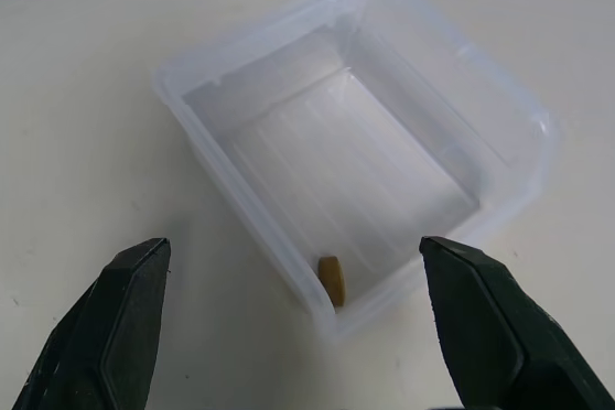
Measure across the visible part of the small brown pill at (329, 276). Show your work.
Actual size ≈ 2.0 cm
Opposite edges: (326, 256), (336, 307)
Size in pixels = √((336 − 326)² + (307 − 256)²) = 52 px
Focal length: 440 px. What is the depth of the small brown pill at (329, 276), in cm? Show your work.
Depth = focal length × actual size / size in pixels = 440 × 2.0 / 52 = 16.9 cm
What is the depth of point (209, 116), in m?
0.194
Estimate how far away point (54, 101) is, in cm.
20.5
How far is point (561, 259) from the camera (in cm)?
17.5
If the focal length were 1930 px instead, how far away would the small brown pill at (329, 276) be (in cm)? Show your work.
Depth = focal length × actual size / size in pixels = 1930 × 2.0 / 52 = 74.2 cm
